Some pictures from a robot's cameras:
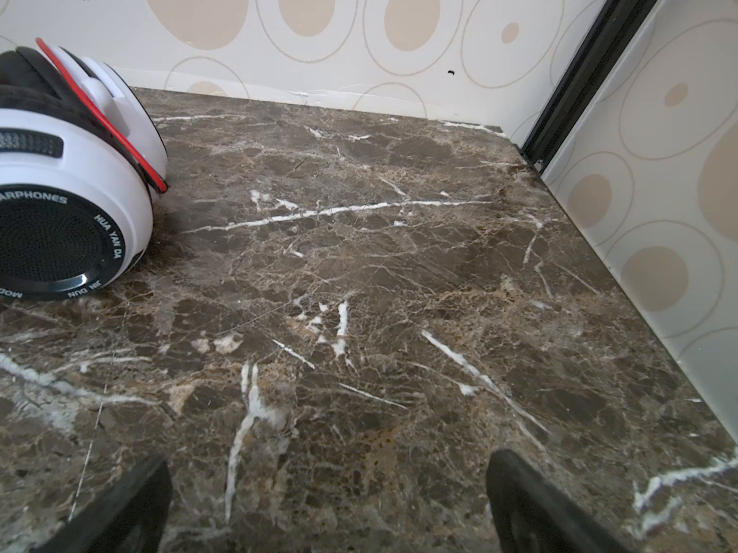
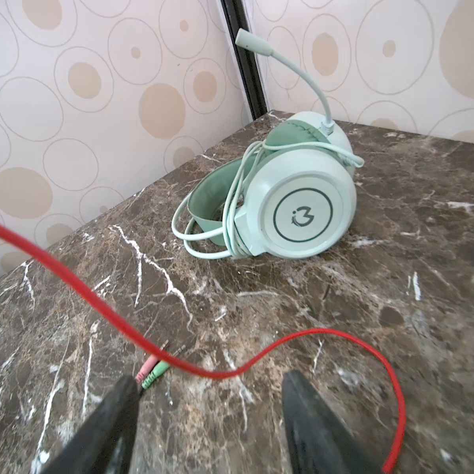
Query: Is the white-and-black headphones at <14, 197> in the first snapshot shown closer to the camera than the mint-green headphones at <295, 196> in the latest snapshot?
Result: yes
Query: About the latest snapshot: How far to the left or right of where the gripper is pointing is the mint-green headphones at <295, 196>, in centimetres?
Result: 8 cm to the right
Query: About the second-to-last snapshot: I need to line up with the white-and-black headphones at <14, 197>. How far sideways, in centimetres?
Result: 13 cm to the left
